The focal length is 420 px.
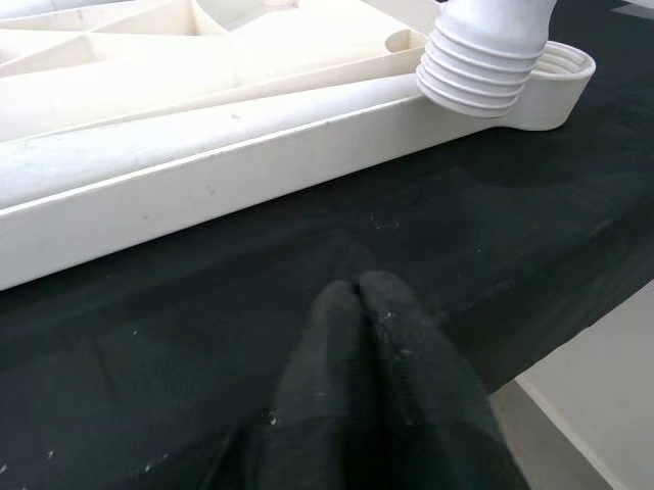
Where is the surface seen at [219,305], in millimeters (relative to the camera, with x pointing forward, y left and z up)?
(161, 44, -24)

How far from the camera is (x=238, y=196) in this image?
187 mm

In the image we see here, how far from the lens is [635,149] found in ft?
0.808

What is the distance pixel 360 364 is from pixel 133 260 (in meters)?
0.140

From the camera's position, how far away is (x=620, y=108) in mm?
277

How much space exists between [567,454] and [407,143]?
0.795 metres

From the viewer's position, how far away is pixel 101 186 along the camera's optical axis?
0.153 metres

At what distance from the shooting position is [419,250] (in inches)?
7.30

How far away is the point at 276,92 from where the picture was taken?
0.653ft

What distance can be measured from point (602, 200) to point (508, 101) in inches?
3.20

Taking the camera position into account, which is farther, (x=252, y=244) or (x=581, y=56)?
(x=581, y=56)

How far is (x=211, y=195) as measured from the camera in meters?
0.178

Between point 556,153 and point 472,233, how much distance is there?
92mm

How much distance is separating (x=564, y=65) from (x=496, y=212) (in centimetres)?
12.4

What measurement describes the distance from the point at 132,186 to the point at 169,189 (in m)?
0.014

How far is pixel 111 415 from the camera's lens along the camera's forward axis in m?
0.132

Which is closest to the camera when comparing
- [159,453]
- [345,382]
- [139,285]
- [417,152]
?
[345,382]

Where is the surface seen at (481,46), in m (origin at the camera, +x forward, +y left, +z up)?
(0.159, -0.057, 0.076)

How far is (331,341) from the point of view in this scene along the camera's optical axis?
6.9 centimetres

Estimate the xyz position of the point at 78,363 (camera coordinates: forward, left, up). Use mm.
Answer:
(144, 89, -42)

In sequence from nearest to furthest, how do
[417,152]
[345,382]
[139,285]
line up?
1. [345,382]
2. [139,285]
3. [417,152]

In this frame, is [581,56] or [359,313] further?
[581,56]

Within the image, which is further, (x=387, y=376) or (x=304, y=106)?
(x=304, y=106)
